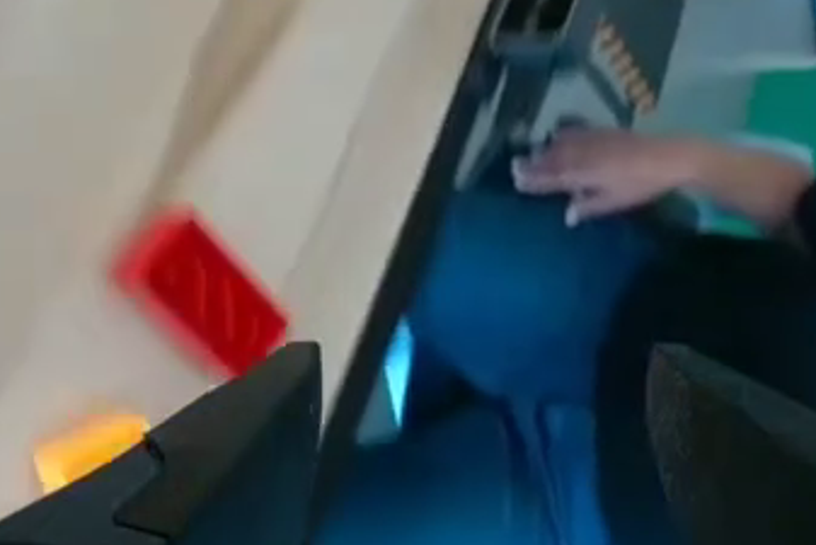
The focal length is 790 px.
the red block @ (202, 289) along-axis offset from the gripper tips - 0.157 m
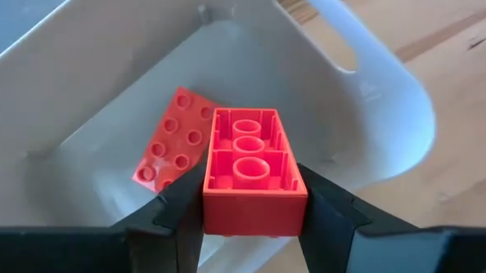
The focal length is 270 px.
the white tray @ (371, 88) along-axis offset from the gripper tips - 0.019 m
